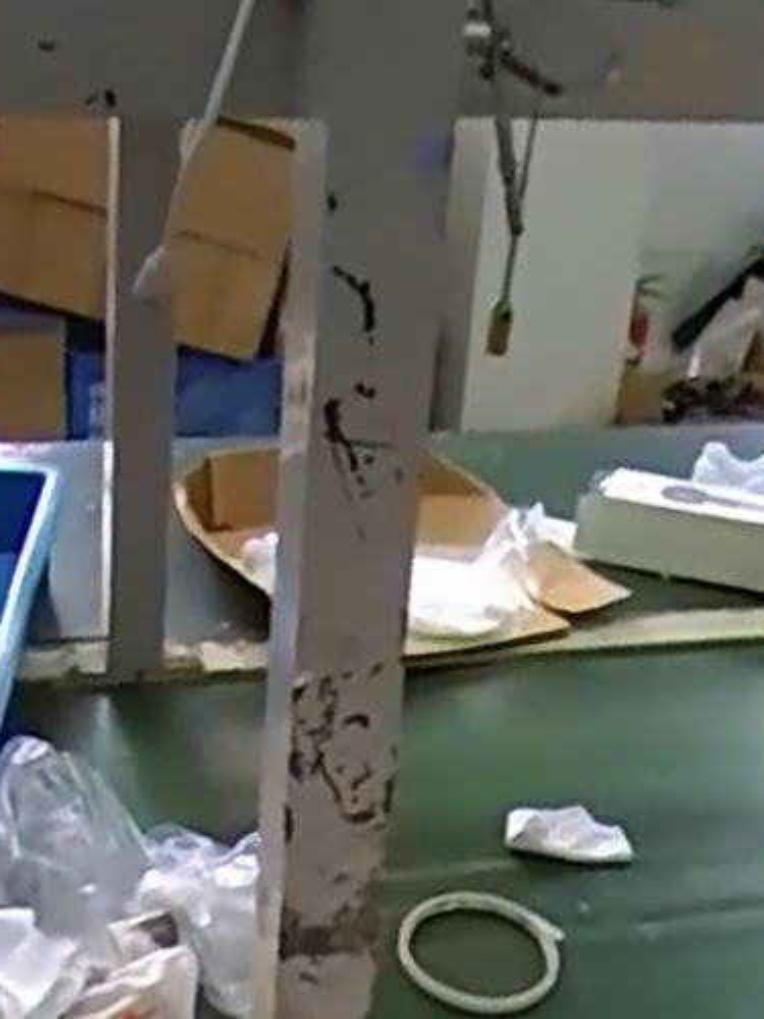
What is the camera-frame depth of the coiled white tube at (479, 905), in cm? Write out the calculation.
Edges: (396, 952), (561, 952)
True size across the view ~ 8.9 cm
Size in the image = 561 - 396 = 165 px
Focal length ~ 1400 px
Distance from the camera = focal length * true size / size in the image = 1400 * 8.9 / 165 = 75.5 cm
